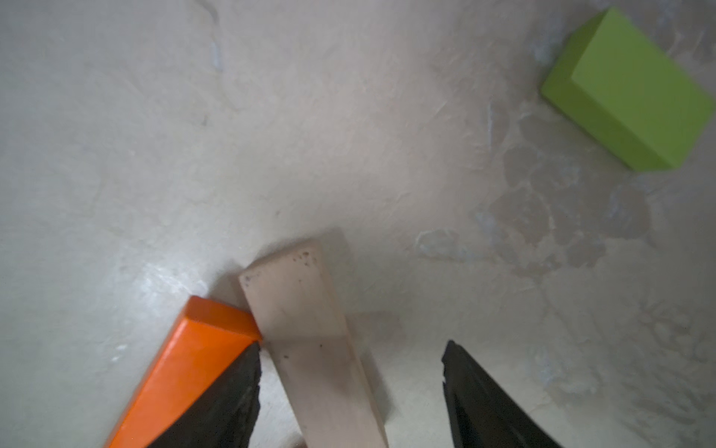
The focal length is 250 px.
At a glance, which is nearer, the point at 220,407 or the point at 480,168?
the point at 220,407

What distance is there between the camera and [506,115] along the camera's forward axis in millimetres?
109

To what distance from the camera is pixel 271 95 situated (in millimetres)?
100

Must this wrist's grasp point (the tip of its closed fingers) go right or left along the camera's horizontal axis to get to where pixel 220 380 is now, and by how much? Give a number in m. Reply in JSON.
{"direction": "left", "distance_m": 0.041}

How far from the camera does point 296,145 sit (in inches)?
4.04

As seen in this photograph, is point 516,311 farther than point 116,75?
Yes

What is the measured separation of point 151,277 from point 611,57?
19.8 centimetres

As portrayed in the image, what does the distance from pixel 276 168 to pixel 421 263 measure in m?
0.072

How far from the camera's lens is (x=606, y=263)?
0.119 m

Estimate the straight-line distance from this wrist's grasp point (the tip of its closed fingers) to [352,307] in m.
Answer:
0.022

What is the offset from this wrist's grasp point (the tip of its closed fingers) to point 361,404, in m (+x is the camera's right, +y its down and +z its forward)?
(0.002, 0.018, 0.006)

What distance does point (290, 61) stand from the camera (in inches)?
3.92

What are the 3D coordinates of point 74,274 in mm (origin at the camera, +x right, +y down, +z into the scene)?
(-111, 19, 100)

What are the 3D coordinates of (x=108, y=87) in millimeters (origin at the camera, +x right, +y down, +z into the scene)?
(-93, -47, 95)

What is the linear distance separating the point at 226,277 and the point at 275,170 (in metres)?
0.047

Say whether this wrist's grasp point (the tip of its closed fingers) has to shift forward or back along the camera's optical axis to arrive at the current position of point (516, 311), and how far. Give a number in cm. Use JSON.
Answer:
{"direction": "forward", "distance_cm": 2.2}

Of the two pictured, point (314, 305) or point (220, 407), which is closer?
point (220, 407)

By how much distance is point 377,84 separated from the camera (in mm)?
103

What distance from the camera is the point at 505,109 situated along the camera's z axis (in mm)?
109

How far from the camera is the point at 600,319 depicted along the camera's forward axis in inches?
4.83

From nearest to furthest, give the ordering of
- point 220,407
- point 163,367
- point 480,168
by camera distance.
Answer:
point 220,407, point 163,367, point 480,168

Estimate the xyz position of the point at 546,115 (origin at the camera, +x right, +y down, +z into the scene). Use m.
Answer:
(0.085, -0.044, 0.110)

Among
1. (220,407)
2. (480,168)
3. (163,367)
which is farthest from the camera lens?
(480,168)

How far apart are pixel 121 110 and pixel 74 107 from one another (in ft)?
0.054

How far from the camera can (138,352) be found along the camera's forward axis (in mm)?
105

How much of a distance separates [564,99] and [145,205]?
17.5 cm
